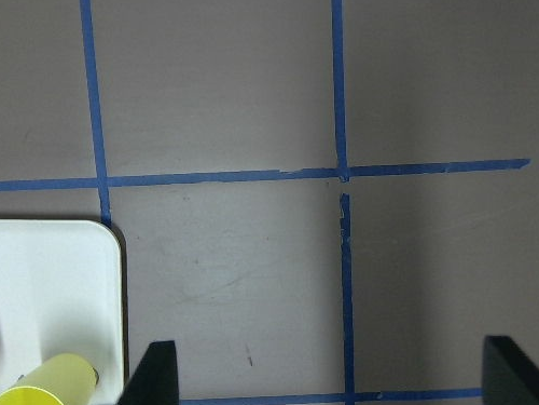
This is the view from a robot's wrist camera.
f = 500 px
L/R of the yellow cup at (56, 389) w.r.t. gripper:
left
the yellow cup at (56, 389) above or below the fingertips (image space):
below
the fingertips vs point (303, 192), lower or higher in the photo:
lower
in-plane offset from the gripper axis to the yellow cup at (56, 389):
left by 22 centimetres / down by 17 centimetres
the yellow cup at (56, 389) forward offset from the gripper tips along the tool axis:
27 centimetres
